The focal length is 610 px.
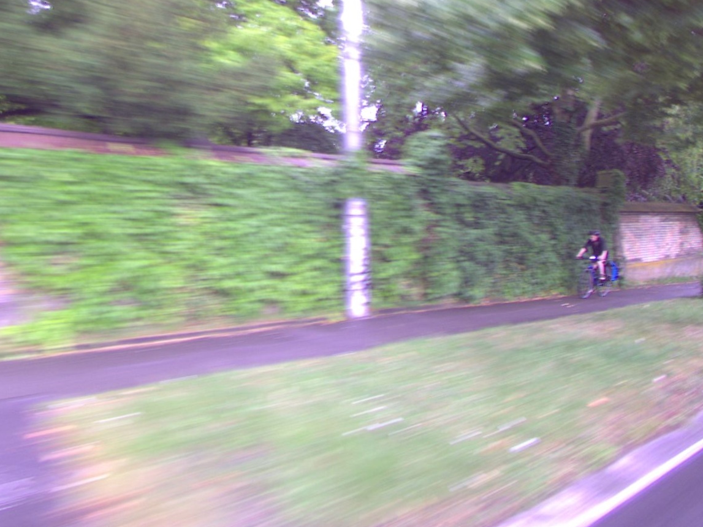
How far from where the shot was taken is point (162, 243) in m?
7.73

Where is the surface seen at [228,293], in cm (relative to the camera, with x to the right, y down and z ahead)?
(-178, 42, 863)

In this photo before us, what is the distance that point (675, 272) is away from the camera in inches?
870

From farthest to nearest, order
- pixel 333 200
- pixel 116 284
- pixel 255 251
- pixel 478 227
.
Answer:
pixel 478 227 → pixel 333 200 → pixel 255 251 → pixel 116 284

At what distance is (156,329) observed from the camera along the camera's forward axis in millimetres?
7551

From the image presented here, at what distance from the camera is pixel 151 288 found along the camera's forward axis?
25.3 feet

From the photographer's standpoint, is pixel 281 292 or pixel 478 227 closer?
pixel 281 292

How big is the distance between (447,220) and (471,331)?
3.53 m

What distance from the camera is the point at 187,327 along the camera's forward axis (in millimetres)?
7836

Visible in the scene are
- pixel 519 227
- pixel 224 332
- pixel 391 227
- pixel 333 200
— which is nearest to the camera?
pixel 224 332

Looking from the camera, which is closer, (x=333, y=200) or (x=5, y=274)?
(x=5, y=274)

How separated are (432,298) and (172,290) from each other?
18.3ft

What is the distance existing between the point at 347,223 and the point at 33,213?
16.5ft

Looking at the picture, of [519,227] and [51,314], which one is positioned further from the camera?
[519,227]

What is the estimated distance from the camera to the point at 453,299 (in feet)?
40.0

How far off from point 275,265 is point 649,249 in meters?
15.5

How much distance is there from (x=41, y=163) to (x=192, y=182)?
206 centimetres

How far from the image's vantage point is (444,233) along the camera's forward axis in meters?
11.8

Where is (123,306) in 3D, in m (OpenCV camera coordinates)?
(-2.85, 0.52, 7.37)

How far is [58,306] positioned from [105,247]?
2.82ft

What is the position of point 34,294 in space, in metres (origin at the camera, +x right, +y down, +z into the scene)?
(-3.66, 0.35, 6.69)

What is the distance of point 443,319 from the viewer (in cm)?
1003

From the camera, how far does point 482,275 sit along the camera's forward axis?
12.8 metres
